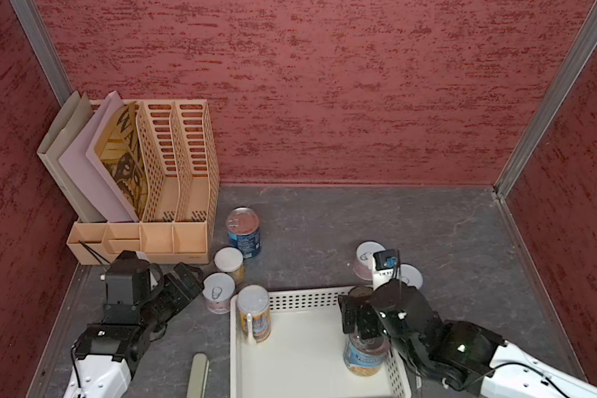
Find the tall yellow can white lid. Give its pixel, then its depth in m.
(253, 299), 0.834 m
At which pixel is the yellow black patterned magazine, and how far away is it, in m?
(123, 152), 1.014 m
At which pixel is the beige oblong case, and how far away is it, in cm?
(200, 364), 85.7 cm
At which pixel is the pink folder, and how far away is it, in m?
(83, 161), 0.881 m
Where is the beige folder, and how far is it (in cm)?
(78, 108), 96.6 cm
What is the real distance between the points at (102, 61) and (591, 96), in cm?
111.5
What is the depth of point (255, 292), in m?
0.839
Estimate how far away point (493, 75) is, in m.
0.993
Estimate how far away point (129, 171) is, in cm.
102.9
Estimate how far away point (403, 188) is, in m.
1.238
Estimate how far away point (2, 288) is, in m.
0.819
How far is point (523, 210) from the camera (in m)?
1.179
